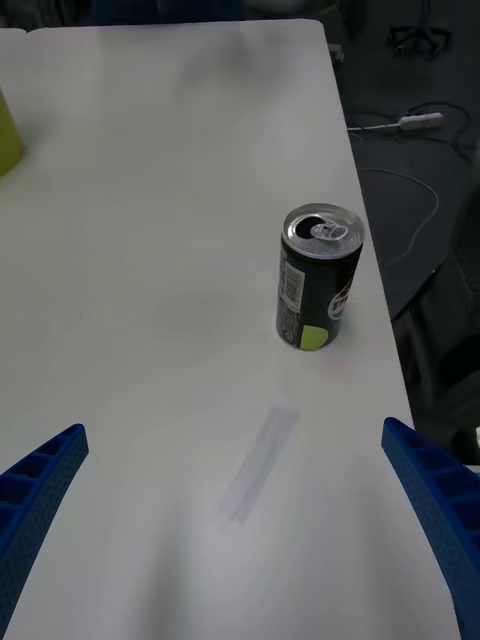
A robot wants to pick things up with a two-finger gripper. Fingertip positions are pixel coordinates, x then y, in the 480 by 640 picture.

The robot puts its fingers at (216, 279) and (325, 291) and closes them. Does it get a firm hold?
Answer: No

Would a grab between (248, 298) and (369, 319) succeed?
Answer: No

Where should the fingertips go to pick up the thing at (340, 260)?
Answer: [[264, 256], [372, 270]]

